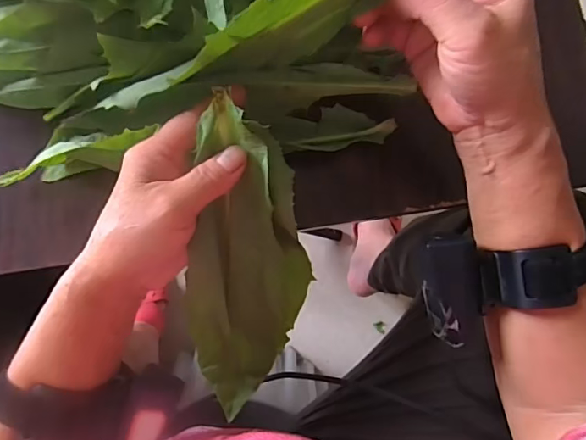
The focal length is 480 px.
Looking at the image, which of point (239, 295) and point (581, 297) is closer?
point (581, 297)

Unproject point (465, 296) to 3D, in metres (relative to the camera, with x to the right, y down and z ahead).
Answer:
(0.108, 0.048, 0.298)

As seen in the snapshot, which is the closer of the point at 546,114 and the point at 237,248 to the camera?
the point at 546,114

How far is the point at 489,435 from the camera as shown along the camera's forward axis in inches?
13.76

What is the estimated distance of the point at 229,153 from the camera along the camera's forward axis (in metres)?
0.284

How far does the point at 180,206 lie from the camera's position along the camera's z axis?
26.3 centimetres

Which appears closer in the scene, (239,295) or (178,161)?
(178,161)

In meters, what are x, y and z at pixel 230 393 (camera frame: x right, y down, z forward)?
(-0.050, 0.139, 0.380)

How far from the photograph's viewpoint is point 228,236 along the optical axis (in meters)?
0.322

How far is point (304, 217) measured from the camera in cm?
33.8

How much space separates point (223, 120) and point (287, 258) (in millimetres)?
102

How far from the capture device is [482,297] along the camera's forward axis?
299mm

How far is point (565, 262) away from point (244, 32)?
8.80 inches

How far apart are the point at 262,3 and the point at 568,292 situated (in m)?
0.235

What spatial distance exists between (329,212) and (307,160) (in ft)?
0.131

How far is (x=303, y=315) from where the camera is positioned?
2.665 ft

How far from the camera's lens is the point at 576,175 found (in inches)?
15.17

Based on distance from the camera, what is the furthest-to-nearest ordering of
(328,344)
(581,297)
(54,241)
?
(328,344) > (54,241) > (581,297)

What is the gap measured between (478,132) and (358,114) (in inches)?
3.75

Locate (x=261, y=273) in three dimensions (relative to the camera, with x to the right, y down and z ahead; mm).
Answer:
(-22, 37, 329)

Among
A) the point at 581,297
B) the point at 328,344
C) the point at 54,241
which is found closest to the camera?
the point at 581,297

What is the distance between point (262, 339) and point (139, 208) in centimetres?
14.6

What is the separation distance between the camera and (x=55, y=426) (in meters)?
0.270
